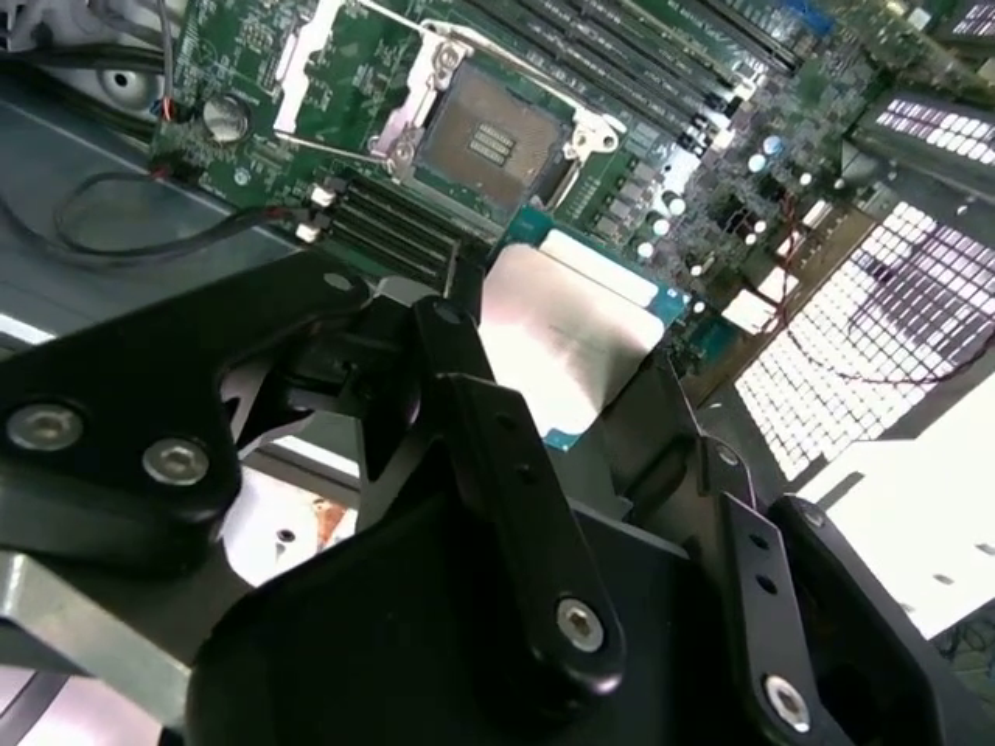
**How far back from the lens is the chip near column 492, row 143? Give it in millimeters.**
288 millimeters

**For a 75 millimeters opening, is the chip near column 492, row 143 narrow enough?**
Yes

